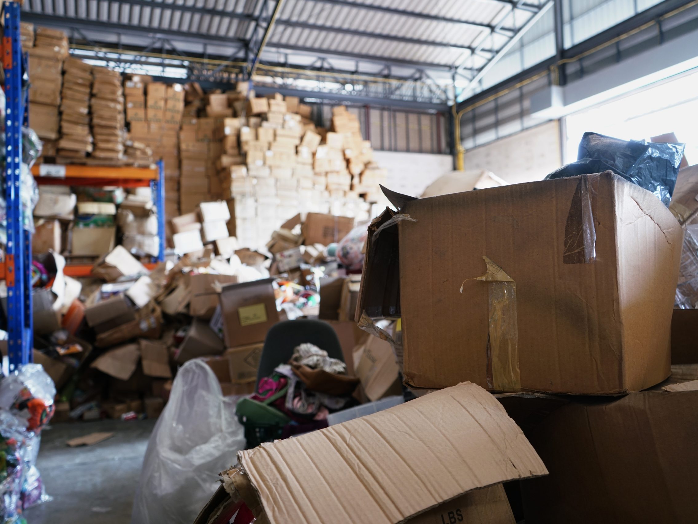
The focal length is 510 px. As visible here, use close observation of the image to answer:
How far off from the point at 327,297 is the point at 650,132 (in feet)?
18.1

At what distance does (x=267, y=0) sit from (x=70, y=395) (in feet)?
19.8

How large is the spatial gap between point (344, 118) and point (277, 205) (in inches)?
85.1

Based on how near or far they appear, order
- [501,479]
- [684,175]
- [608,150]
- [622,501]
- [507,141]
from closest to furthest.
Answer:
[501,479]
[622,501]
[608,150]
[684,175]
[507,141]

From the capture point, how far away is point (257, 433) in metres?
1.93

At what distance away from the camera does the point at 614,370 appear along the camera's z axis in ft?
2.90

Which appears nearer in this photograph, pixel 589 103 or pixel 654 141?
pixel 654 141

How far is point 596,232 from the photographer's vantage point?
90 cm

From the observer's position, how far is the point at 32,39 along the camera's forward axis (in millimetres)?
6089

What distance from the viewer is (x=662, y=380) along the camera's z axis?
1.07 m

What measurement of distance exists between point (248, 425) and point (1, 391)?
3.63 ft

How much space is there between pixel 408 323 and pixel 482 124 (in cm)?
973

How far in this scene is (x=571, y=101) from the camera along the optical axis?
7200 mm

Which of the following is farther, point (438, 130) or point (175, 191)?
point (438, 130)

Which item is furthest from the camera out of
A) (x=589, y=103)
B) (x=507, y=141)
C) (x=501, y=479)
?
(x=507, y=141)

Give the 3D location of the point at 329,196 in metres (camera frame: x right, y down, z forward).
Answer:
(-0.32, -1.07, 8.38)

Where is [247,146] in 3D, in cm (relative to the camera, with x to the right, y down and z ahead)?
(-149, -171, 755)

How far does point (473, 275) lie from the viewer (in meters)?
1.00

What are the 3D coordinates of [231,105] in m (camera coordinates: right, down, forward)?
(-1.92, -2.54, 8.35)

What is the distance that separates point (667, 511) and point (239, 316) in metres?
2.69

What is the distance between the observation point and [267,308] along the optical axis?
3303 mm

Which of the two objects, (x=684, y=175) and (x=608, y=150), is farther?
(x=684, y=175)

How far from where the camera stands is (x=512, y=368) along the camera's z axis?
3.17 ft
